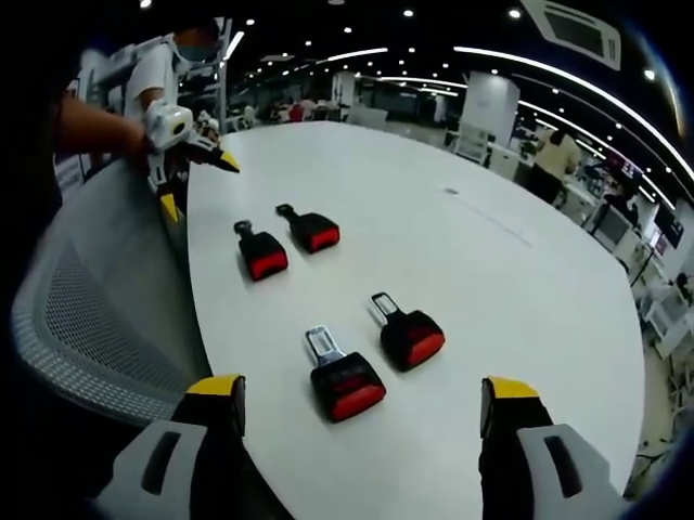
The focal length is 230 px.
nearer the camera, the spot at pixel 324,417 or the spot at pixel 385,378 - The spot at pixel 324,417.
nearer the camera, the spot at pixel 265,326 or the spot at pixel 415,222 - The spot at pixel 265,326.
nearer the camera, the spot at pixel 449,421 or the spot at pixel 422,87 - The spot at pixel 449,421.
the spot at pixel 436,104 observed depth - 432.5 cm.
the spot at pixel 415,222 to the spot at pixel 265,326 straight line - 31.9 cm.
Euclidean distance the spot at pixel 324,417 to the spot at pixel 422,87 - 642.5 cm.
